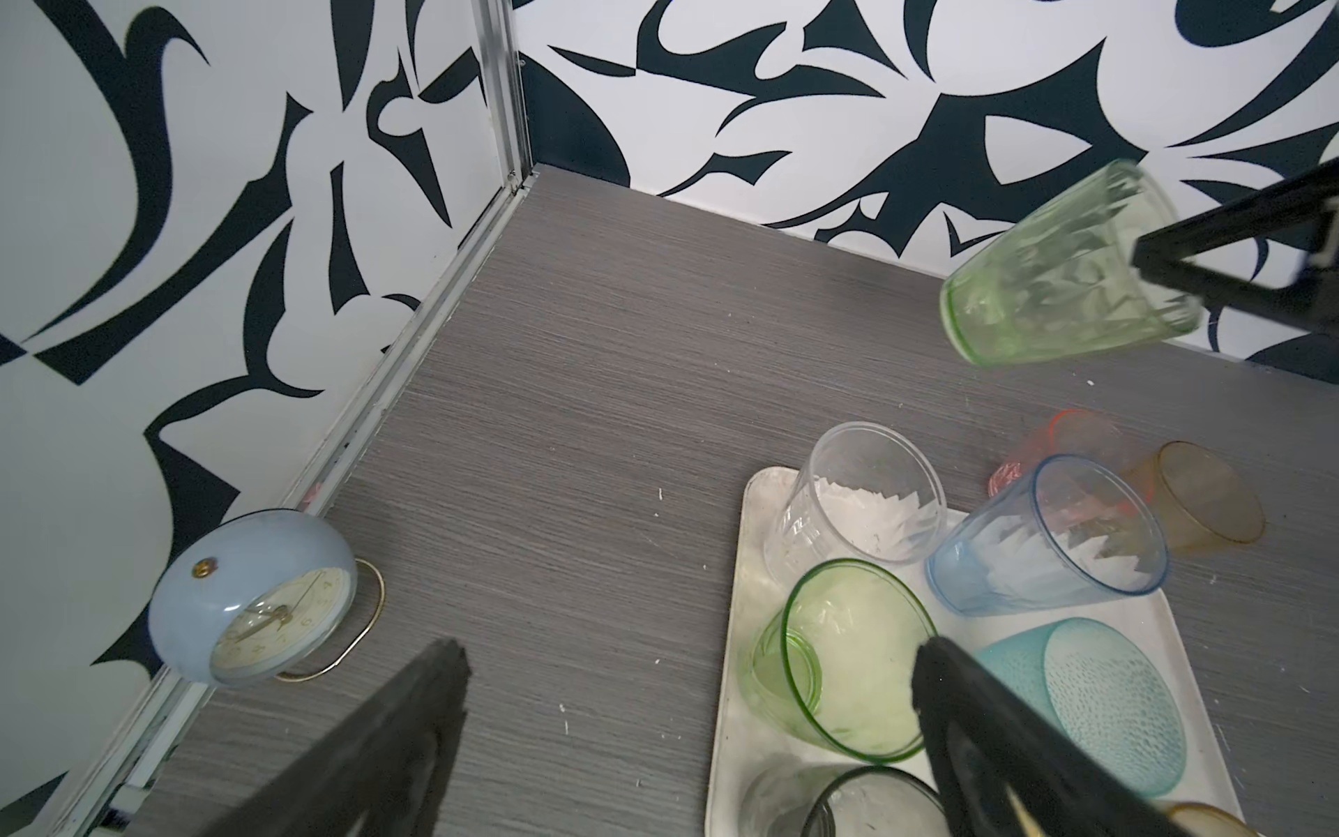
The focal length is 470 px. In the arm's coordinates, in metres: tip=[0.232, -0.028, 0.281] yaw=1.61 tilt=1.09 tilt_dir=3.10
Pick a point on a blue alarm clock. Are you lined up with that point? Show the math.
Blue alarm clock: at (253, 600)
Where the gripper would land if it went straight down: (619, 727)
Error right in the image ≈ -0.198 m
Error up in the image ≈ 0.048 m
Image right, in the arm's axes = (cos(yaw), sin(yaw)) = (cos(1.61), sin(1.61)) = (-0.039, 0.999)
Image up, in the arm's axes = (-sin(yaw), cos(yaw)) = (-0.999, -0.039)
Move = error right × image right + error up × image up = -0.198 × (-0.039, 0.999) + 0.048 × (-0.999, -0.039) = (-0.040, -0.200) m
Target = tip + move = (0.232, -0.028) + (-0.040, -0.200) = (0.192, -0.228) m
Length of the move = √((-0.040)² + (-0.200)²) = 0.204 m
Lined up (within 0.02 m)? 0.204 ≥ 0.02, so no
